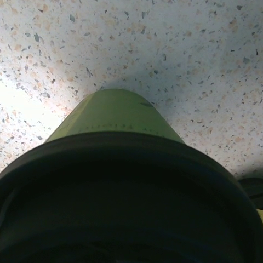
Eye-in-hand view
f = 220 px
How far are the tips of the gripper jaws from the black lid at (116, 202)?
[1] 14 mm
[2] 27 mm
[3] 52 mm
[3]

